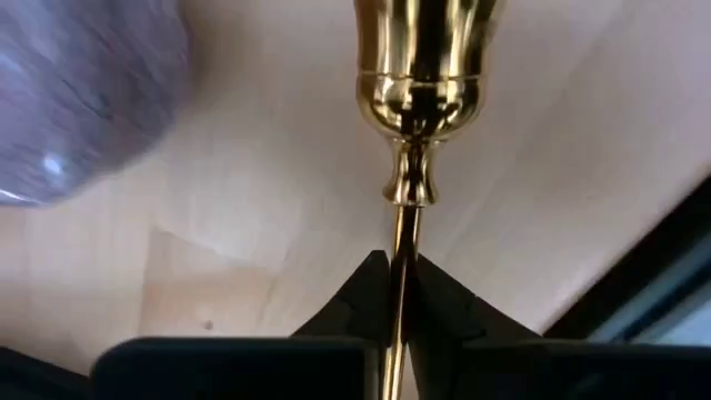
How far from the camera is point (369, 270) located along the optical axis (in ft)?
0.293

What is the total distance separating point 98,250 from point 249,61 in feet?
0.318

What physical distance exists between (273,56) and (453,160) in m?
0.057

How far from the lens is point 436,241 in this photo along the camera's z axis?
0.384 ft

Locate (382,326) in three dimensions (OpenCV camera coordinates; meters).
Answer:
(0.004, 0.022, 0.064)

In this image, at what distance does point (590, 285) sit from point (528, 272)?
2.2 cm

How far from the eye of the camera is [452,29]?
7.2 centimetres

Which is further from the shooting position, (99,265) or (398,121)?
(99,265)

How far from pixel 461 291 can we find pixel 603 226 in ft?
0.206

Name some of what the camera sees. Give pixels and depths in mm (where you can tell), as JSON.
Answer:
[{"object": "gold candle stick holder", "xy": [420, 100], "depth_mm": 77}, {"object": "lilac-pink holder", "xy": [82, 95]}, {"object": "desk", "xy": [278, 222], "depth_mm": 119}]

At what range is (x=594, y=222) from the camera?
0.356 ft

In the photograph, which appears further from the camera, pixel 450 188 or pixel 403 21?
pixel 450 188

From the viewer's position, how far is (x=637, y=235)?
109 millimetres

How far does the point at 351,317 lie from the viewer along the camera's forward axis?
0.214 feet

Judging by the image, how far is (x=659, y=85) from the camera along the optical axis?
0.290 ft

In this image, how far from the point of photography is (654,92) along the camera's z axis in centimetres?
9.0

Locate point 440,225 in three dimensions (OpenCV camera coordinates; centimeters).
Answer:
(2.6, 0.7, 11.4)
